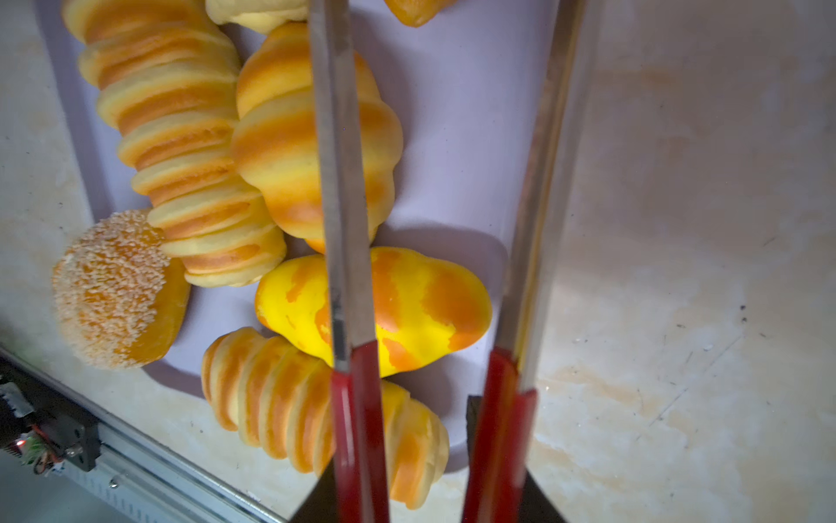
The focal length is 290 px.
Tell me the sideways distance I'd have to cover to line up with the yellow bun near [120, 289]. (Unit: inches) The left-right offset of the yellow bun near [120, 289] with respect to the end effector is 6.3 inches left.
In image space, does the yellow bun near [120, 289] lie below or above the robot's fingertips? The yellow bun near [120, 289] appears above the robot's fingertips in the camera image.
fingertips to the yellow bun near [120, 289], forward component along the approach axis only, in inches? The axial distance from the jaws to the yellow bun near [120, 289] is 2.8 inches.
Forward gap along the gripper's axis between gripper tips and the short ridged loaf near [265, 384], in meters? The axial distance from the jaws to the short ridged loaf near [265, 384] is 0.044 meters.
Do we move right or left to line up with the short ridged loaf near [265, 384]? With respect to the fingers, the short ridged loaf near [265, 384] is located on the left.
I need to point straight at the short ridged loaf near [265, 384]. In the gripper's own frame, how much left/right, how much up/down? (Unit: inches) In the tool frame, pointing the fingers straight at the short ridged loaf near [265, 384] calls for a shift of 3.1 inches left and 1.3 inches down.
